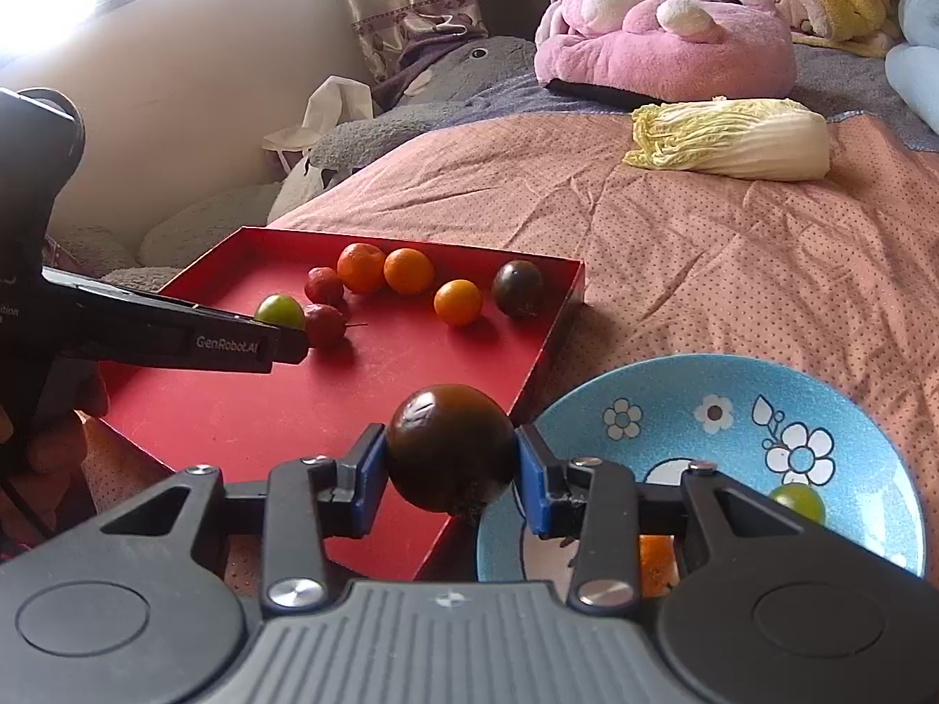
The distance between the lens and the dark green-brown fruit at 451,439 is 0.124 metres.
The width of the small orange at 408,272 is 0.036 metres.
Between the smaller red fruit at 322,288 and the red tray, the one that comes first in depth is the red tray.
